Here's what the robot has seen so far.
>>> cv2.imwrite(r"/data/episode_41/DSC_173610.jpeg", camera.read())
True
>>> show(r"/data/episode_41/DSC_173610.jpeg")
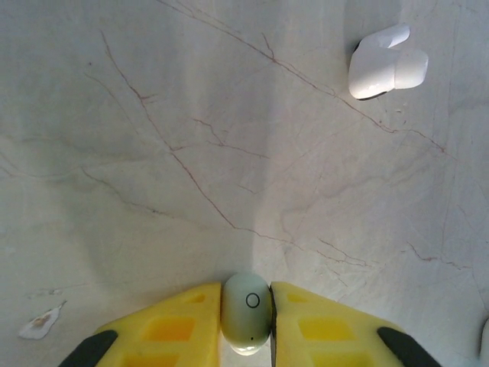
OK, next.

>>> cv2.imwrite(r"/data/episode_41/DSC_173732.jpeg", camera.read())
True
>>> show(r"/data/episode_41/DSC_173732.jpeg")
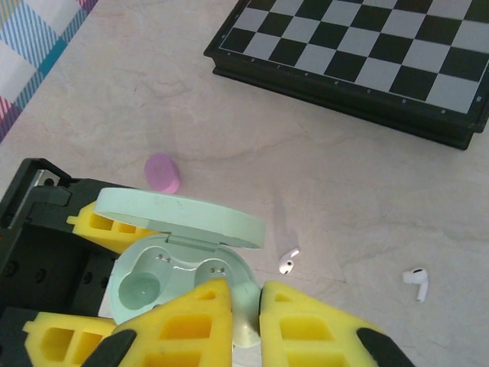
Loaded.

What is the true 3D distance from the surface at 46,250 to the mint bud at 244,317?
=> Roughly 10.9 cm in a straight line.
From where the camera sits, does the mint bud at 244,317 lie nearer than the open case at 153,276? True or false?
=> true
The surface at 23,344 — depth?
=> I'd say 11.5 cm.
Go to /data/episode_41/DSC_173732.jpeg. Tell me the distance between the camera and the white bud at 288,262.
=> Maybe 33.6 cm.
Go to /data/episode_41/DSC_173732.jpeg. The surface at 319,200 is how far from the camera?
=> Its depth is about 35.9 cm.
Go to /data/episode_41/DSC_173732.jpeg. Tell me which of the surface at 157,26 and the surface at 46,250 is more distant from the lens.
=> The surface at 157,26 lies farther out.
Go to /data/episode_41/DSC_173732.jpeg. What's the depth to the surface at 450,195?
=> Roughly 32.4 cm.
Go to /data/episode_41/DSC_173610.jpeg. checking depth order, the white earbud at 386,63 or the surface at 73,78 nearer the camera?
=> The surface at 73,78 is nearer the lens.
